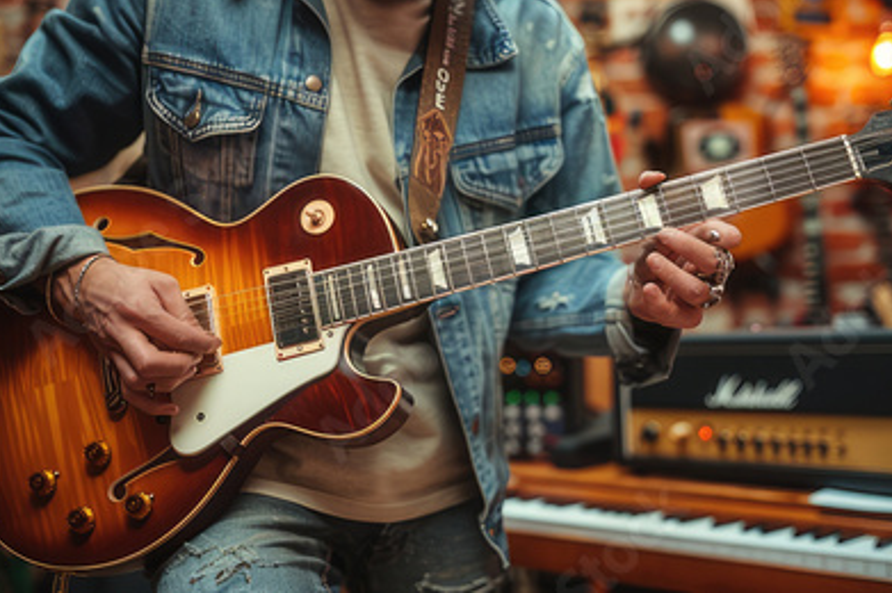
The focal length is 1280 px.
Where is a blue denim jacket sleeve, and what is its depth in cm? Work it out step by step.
Location: (585, 281)
Endpoints: (562, 35), (626, 382)
Span in pixels = √((626 - 562)² + (382 - 35)²) = 353 px
Physical span ≈ 36.1 cm
Depth = focal length · physical span / span in pixels = 1280 · 36.1 / 353 = 130.9 cm
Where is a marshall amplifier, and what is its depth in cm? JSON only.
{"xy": [799, 411], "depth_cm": 182.0}
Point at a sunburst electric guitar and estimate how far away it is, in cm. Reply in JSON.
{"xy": [313, 322], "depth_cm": 116.4}
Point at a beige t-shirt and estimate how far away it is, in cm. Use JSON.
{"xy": [409, 343], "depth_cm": 123.9}
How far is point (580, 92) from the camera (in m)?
1.359
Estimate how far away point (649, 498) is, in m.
1.875
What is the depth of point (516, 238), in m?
1.193
